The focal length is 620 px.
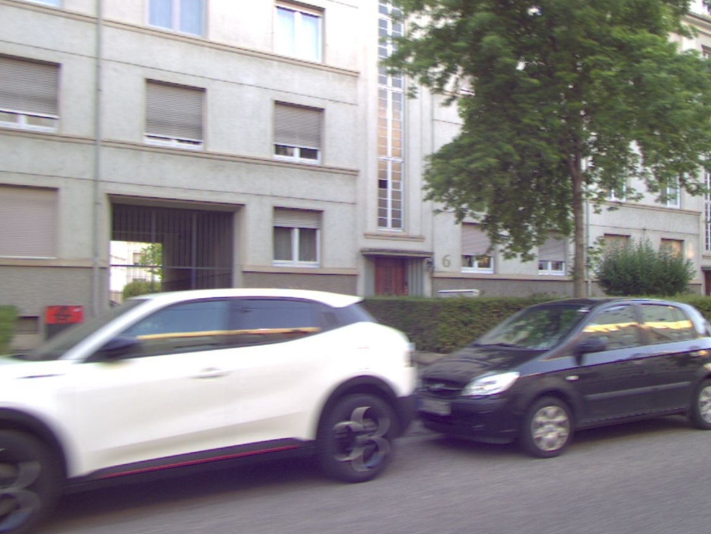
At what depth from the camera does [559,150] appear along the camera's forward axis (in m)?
11.4

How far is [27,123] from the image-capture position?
15.6 meters

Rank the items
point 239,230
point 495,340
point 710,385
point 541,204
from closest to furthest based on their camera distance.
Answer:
point 495,340
point 710,385
point 541,204
point 239,230

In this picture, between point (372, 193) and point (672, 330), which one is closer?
point (672, 330)

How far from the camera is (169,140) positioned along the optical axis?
1716cm

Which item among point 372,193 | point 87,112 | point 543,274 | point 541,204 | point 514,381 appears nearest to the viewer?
point 514,381

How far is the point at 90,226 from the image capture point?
630 inches

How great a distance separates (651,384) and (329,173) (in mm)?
13869

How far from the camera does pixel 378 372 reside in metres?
5.12

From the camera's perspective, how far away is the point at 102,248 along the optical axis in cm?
1620

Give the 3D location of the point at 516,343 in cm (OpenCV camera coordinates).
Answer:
(161, 74, 615)

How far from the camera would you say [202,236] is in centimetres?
2117

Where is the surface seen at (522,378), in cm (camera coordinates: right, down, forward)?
(155, 99, 570)

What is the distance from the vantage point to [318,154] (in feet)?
63.1

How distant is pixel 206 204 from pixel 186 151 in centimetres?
149

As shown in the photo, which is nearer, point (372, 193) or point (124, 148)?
point (124, 148)

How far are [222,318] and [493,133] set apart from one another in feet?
24.2

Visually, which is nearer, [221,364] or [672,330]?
[221,364]

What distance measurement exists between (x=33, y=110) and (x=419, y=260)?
1178 centimetres

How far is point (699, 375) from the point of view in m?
6.93

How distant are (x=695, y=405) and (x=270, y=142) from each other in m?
14.2

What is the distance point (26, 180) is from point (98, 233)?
6.53ft

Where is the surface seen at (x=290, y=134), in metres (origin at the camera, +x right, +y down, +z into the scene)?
(-1.95, -3.82, 18.81)
